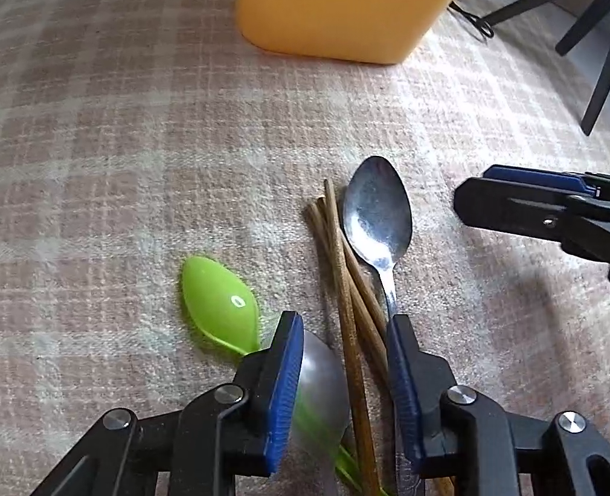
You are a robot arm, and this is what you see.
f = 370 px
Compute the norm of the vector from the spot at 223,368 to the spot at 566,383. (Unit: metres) Approx. 0.186m
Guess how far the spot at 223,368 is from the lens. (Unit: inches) Approx. 5.3in
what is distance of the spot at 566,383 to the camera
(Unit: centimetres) Approx. 16.6cm
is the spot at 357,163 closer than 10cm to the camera No
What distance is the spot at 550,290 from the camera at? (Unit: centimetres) Approx. 18.6cm
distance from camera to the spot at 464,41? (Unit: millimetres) Approx. 260mm
